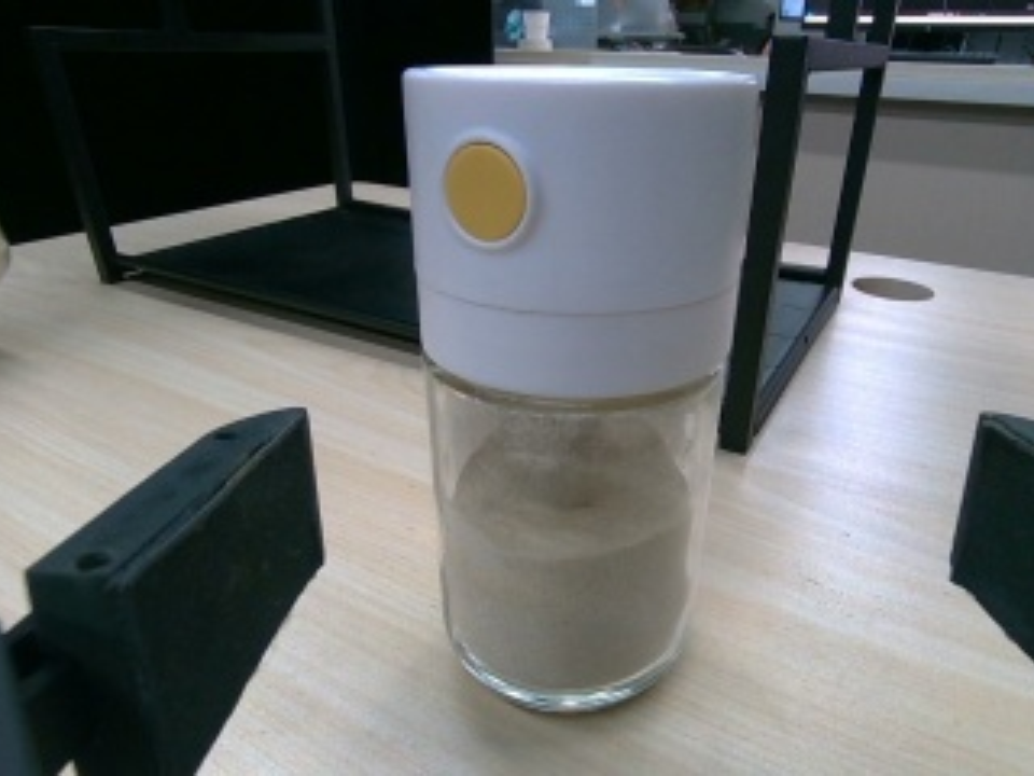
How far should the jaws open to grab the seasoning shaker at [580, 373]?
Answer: I'd estimate 5.2 centimeters.
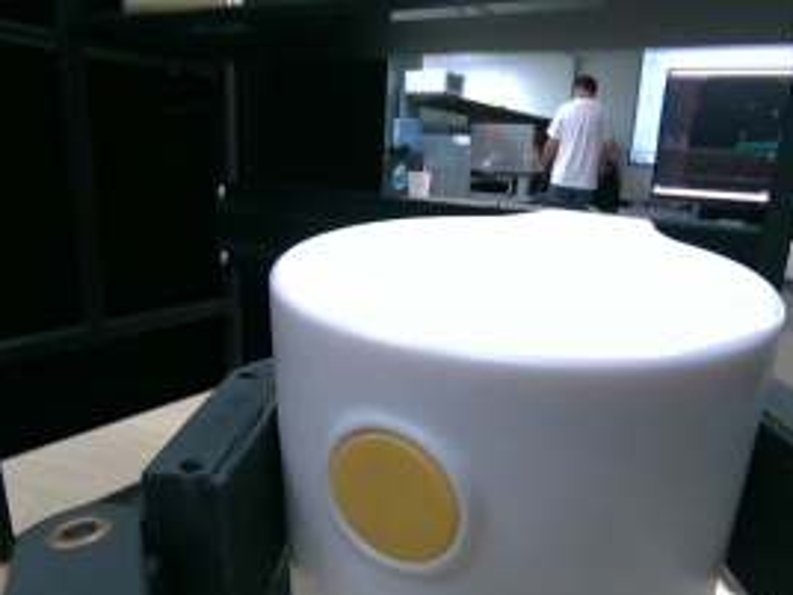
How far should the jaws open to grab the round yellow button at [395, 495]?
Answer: I'd estimate 1.4 centimeters.
